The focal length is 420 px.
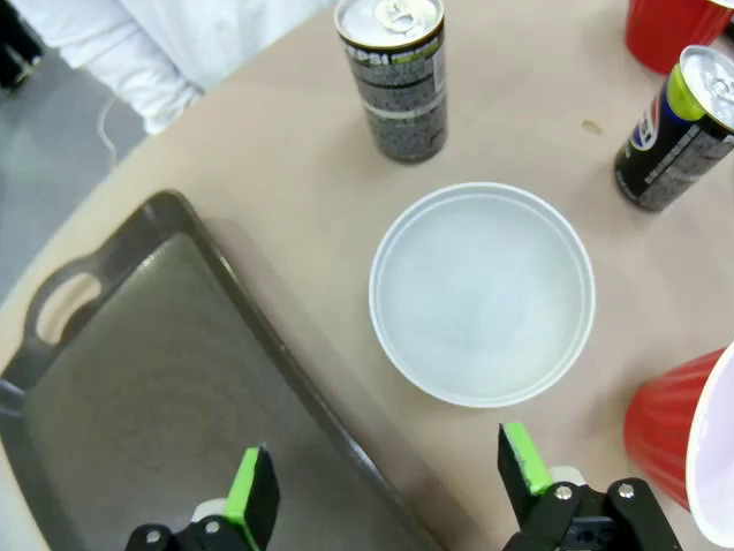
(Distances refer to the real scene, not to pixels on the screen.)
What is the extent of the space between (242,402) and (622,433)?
0.236 meters

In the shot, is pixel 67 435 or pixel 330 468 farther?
pixel 67 435

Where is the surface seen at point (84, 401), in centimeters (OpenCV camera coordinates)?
(-22.3, 9.9, 26.7)

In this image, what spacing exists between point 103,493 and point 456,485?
0.861ft

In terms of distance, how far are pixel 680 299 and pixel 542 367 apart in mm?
116

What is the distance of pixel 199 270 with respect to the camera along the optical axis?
0.274m

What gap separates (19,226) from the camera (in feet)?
5.125

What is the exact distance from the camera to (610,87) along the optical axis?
0.847 feet

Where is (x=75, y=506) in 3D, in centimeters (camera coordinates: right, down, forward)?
(-24.3, 19.1, 24.8)

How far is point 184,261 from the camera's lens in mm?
279

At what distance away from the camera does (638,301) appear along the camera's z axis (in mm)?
222

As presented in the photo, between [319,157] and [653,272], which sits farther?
[319,157]

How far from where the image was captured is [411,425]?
230 mm

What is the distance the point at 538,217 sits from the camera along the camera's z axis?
0.679 feet

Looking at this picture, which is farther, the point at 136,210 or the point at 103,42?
the point at 103,42

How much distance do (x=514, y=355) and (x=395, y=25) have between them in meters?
0.184

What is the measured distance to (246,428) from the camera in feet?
0.792

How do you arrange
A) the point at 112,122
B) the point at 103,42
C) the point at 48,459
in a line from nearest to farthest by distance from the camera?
the point at 48,459, the point at 103,42, the point at 112,122

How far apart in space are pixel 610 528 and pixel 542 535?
0.070 ft

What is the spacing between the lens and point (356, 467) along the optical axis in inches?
8.87

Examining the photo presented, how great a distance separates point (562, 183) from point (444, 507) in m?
0.214

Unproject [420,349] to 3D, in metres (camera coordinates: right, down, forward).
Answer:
(0.030, 0.043, 0.236)

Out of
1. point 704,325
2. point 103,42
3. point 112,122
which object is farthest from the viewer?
point 112,122
